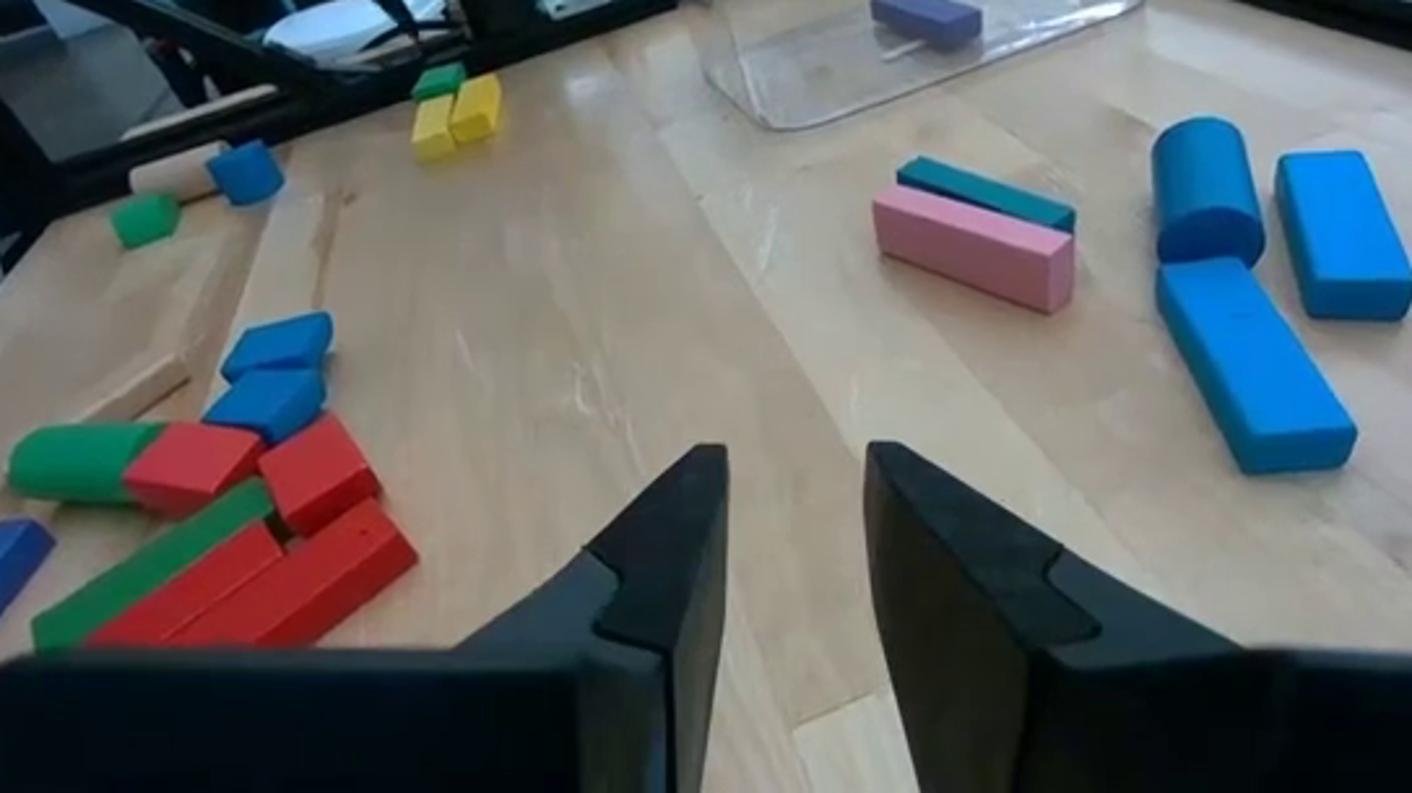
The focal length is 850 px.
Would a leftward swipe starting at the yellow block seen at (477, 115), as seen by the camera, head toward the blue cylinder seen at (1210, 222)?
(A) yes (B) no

B

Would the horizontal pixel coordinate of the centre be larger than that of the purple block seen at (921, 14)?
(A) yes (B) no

B

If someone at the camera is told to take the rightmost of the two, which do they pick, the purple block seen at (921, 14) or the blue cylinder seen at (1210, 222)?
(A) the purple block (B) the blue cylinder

B

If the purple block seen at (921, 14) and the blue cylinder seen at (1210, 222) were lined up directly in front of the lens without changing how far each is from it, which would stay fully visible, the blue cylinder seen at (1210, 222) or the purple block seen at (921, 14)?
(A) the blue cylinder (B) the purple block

A

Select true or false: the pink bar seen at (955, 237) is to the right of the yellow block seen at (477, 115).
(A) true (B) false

A

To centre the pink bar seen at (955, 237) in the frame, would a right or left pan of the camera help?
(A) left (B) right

B

